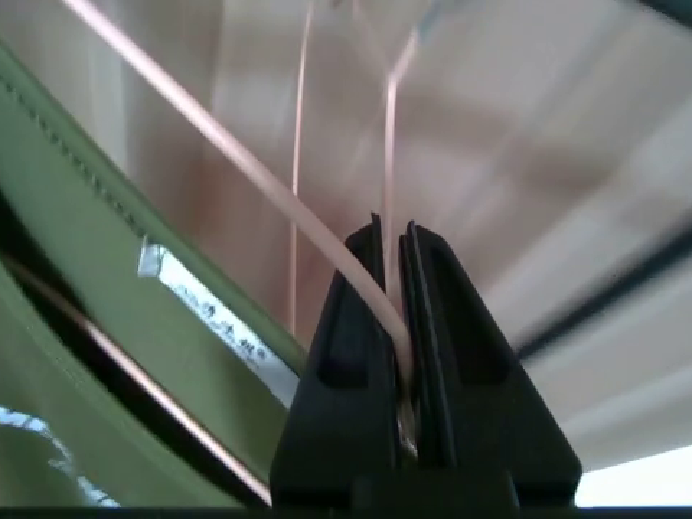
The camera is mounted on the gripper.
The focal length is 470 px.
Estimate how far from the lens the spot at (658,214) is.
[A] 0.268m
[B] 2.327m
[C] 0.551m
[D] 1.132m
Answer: [C] 0.551m
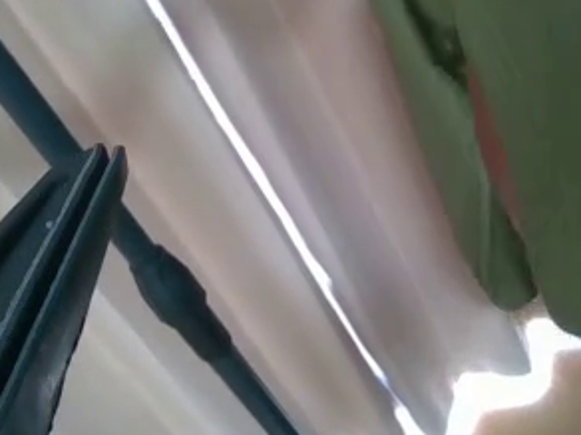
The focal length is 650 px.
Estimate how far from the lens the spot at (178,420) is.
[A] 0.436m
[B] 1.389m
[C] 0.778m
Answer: [C] 0.778m
